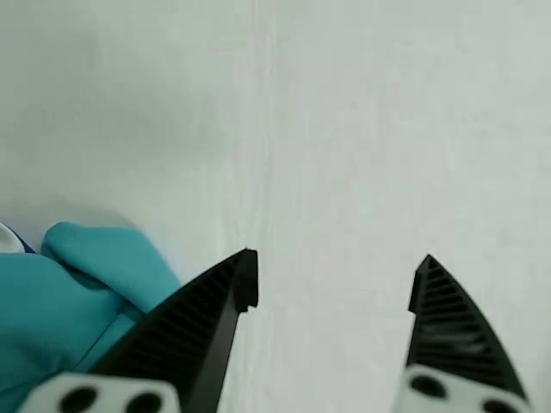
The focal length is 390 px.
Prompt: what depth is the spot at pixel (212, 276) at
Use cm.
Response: 11.1 cm

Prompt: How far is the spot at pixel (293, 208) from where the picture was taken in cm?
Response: 24.1 cm

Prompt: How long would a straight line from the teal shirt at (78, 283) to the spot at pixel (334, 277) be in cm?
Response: 14.4 cm

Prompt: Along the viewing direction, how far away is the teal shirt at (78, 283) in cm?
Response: 20.3 cm

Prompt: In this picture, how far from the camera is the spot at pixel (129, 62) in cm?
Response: 24.4 cm

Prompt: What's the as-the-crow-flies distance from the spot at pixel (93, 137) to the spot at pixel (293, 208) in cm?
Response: 13.4 cm

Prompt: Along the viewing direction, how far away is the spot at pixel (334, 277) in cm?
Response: 24.2 cm

